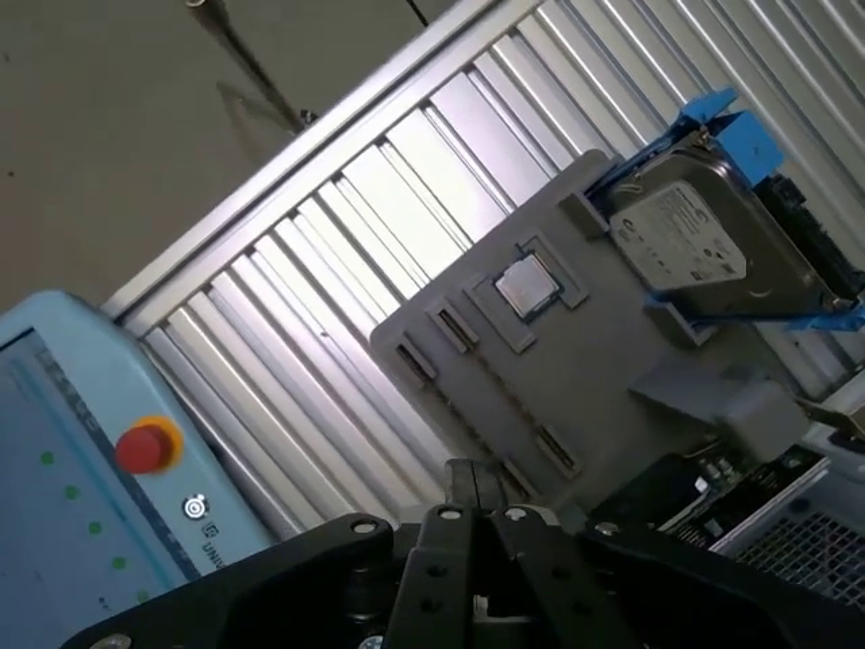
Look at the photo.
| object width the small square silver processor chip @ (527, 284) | 3.3 cm. |
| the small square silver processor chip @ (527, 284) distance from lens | 35.5 cm. |
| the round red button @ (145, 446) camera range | 32.3 cm. |
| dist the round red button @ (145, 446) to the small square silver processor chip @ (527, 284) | 26.1 cm. |
